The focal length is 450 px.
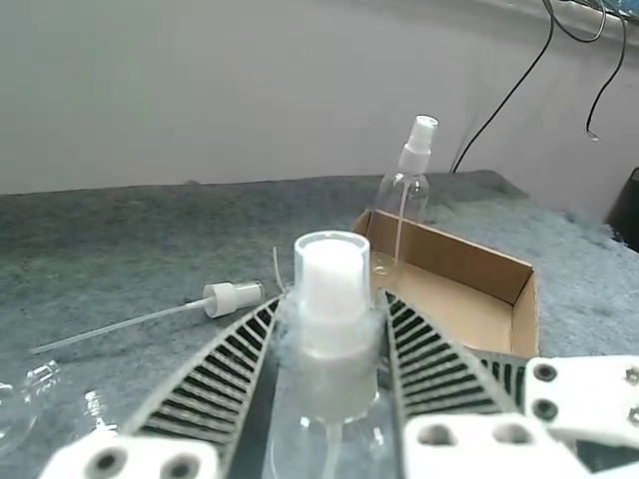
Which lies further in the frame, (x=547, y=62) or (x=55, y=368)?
(x=547, y=62)

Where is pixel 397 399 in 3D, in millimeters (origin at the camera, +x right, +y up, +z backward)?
(14, -30, -84)

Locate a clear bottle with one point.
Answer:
[326, 409]

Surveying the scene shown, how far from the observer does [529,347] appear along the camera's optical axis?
0.309m

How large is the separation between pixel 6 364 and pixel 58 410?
48 millimetres

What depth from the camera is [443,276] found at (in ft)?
1.391

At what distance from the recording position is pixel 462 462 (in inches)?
2.63

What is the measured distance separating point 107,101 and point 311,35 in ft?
0.700

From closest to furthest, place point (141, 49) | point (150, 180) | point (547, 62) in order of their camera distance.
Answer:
1. point (141, 49)
2. point (150, 180)
3. point (547, 62)

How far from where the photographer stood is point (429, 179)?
63.4 centimetres

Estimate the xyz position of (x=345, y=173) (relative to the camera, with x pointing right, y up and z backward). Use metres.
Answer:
(0.035, 0.090, -0.604)

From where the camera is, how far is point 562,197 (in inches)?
35.88

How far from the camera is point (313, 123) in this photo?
53.5 centimetres

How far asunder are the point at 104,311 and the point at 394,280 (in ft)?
0.756

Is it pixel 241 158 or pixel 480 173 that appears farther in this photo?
pixel 480 173

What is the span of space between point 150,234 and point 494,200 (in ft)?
1.452

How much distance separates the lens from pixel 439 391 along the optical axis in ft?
0.278

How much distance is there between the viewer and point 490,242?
497 millimetres
